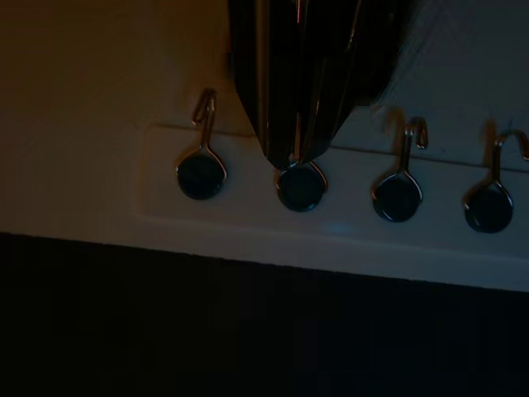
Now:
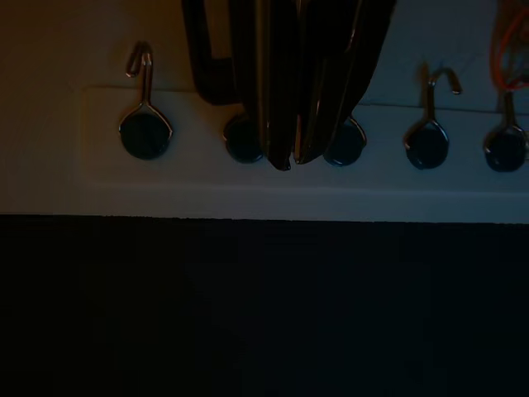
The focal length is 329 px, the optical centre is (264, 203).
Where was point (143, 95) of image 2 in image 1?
[203, 138]
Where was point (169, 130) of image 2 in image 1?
[224, 172]
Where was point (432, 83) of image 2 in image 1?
[499, 143]
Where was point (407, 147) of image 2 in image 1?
[466, 208]
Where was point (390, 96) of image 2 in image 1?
[451, 154]
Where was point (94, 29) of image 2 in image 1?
[165, 74]
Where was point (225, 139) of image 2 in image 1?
[277, 186]
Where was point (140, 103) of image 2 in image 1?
[199, 146]
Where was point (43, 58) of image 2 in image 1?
[116, 98]
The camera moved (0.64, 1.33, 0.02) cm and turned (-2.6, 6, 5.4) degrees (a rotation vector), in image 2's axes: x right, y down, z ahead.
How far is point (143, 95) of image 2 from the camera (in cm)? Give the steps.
In image 1: (203, 138)
Lens distortion: small
With the camera's turn undone = (203, 138) rotated by (2.6, -6, -5.4) degrees = (159, 128)
Shift in y = 128 - 95 = 33 px
Pixels from centre = 128 - 203 = -75 px
Depth = (focal length * move down - pixels from centre * move ahead) / shift = (329 * 1.33 - (-75) * 0.02) / 33 = (437.57 - (-1.5)) / 33 = 439.07 / 33 = 13.3 cm
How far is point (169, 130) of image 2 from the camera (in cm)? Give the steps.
In image 1: (224, 172)
Lens distortion: small
With the camera's turn undone = (224, 172) rotated by (2.6, -6, -5.4) degrees = (185, 162)
Shift in y = 162 - 130 = 32 px
Pixels from centre = 162 - 203 = -41 px
Depth = (focal length * move down - pixels from centre * move ahead) / shift = (329 * 1.33 - (-41) * 0.02) / 32 = (437.57 - (-0.82)) / 32 = 438.39 / 32 = 13.7 cm
